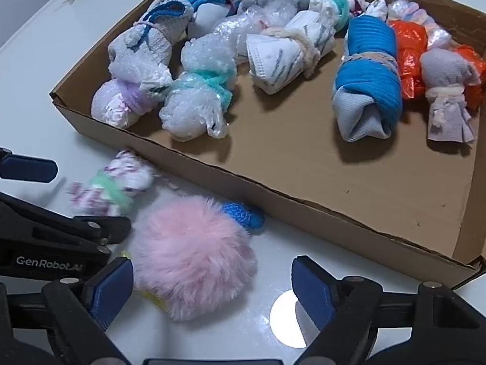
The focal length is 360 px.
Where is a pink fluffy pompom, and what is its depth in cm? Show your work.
Pixel: (192, 255)
Edge pixels: (153, 294), (232, 218)
Span in pixels = sqrt((232 - 153)**2 + (294 - 218)**2) = 110 px
Real span ~ 5.3 cm
Depth = focal length * real span / span in pixels = 360 * 5.3 / 110 = 17.3 cm
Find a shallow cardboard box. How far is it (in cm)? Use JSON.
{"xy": [417, 205], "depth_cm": 18.2}
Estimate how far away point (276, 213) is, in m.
0.190
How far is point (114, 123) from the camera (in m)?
0.227
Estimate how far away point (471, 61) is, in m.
0.180
